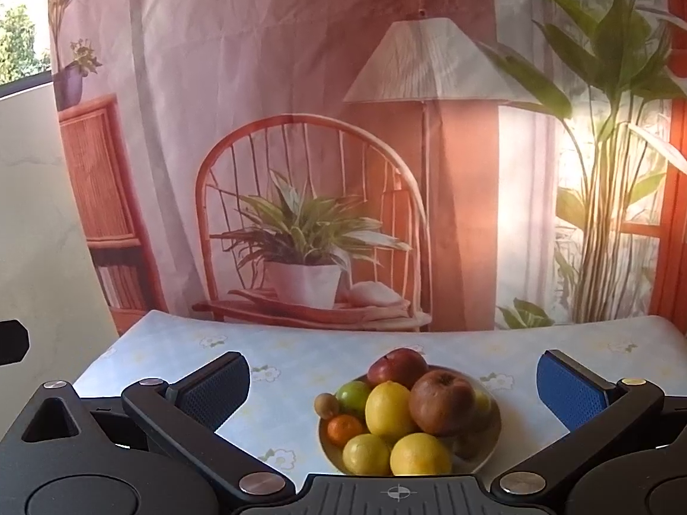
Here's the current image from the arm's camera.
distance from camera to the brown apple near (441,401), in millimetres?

386 mm.

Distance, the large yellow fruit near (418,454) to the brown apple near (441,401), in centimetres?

5.4 cm.

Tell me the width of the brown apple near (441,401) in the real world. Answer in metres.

0.061 m.

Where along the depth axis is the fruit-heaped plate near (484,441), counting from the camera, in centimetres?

41.7 cm.

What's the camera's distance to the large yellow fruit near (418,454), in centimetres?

36.4 cm.

